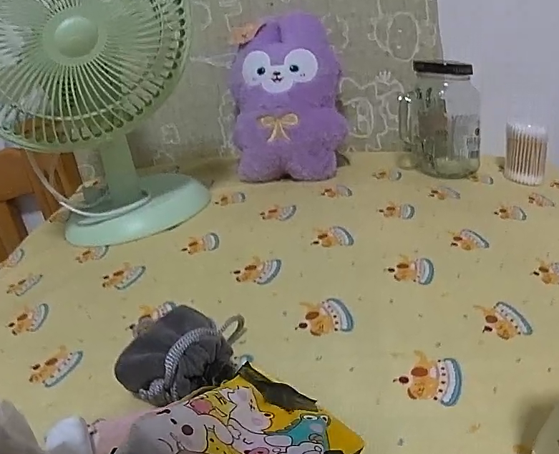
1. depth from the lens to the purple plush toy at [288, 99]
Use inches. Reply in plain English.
The distance from the camera to the purple plush toy at [288, 99] is 19.7 inches.
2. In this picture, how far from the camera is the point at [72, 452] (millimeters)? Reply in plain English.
In this image, the depth of the point at [72, 452] is roughly 144 millimeters.
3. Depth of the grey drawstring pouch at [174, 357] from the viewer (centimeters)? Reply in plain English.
In camera coordinates, the grey drawstring pouch at [174, 357] has a depth of 19.4 centimeters.
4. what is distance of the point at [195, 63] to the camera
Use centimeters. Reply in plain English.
Seen from the camera, the point at [195, 63] lies at a depth of 58.8 centimeters.
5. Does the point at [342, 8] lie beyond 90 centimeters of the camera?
no
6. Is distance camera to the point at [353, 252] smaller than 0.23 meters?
no
